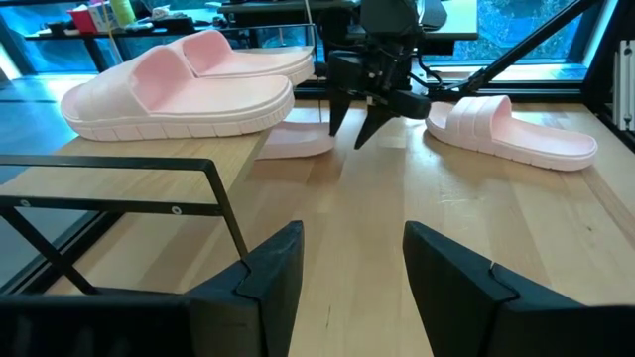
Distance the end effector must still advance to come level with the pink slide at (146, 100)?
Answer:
203 millimeters
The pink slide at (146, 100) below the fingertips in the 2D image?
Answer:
No
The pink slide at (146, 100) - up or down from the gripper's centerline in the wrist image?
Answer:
Up
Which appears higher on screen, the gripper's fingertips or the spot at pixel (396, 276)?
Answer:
The gripper's fingertips
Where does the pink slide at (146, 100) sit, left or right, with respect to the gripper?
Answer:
Left
